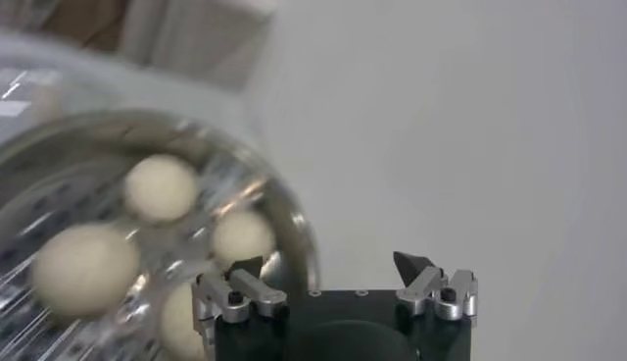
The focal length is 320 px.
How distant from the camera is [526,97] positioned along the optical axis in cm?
39.9

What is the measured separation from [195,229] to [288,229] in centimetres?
11.0

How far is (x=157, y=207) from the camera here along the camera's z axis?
1.144 feet

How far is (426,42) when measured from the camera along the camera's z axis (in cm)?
50.3

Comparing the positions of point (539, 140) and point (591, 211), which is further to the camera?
point (539, 140)

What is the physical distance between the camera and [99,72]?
640mm

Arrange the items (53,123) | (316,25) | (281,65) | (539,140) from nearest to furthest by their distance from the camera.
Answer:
(53,123) < (539,140) < (316,25) < (281,65)

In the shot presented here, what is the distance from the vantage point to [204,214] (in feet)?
1.313

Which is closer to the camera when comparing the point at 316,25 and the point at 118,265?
the point at 118,265

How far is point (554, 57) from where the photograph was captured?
1.251 feet

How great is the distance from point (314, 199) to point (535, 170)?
0.378 m

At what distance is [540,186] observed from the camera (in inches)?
14.96

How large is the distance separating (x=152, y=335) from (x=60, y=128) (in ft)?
0.656

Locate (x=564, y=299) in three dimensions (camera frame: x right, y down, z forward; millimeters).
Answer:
(276, 125, 354)

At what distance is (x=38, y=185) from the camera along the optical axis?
302 mm

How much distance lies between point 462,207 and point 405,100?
0.638ft

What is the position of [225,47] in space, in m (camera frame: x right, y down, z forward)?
(-0.274, -0.421, 0.976)

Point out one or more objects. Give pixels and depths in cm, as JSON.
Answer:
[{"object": "baozi", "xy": [161, 185], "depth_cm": 34.8}, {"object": "steamer", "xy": [295, 235], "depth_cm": 39.1}]
